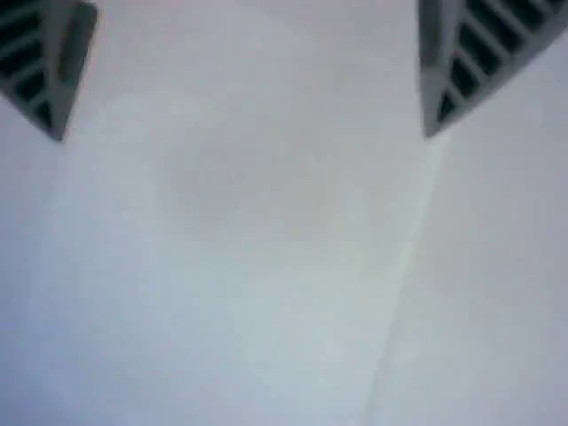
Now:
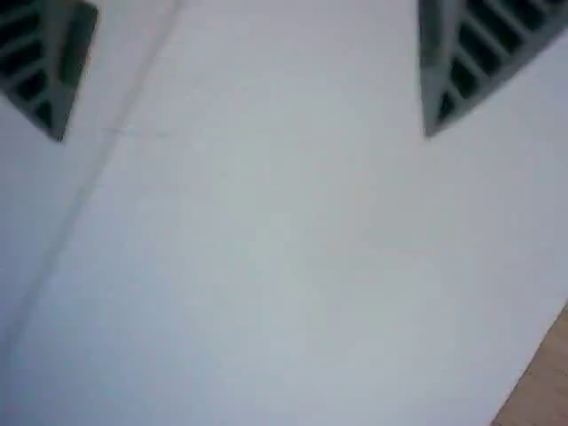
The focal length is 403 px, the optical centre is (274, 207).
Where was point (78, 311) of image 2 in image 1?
out of view
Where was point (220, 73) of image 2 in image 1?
out of view
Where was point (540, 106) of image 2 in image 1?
out of view
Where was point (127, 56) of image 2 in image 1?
out of view
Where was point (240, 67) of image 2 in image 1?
out of view
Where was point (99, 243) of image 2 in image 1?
out of view
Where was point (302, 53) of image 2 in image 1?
out of view
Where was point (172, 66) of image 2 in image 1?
out of view
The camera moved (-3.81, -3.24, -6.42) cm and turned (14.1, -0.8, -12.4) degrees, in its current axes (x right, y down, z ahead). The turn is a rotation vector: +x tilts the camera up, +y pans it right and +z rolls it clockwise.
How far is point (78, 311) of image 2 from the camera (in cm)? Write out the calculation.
Same point in image 1: out of view, so can't triangulate
Depth by eye: about 19.3 cm
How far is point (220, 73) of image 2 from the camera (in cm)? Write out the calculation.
Same point in image 1: out of view, so can't triangulate
Depth by eye: about 22.1 cm
